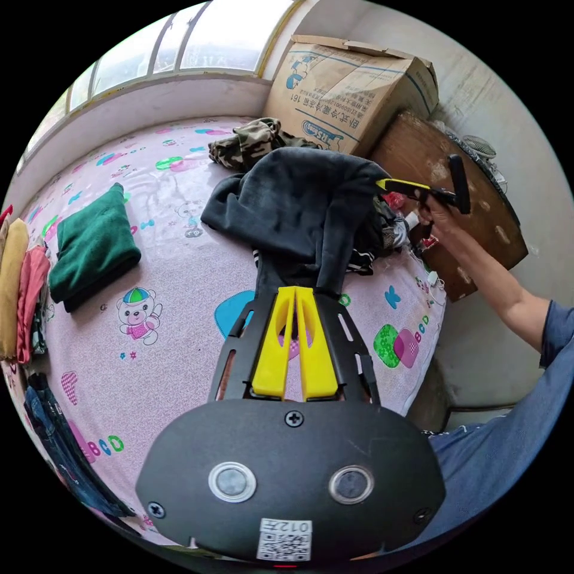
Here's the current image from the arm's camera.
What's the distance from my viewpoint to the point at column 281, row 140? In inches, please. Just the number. 23.3
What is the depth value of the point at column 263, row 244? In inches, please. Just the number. 16.2
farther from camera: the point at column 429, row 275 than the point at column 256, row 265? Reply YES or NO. YES.
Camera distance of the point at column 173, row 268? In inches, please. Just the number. 13.6
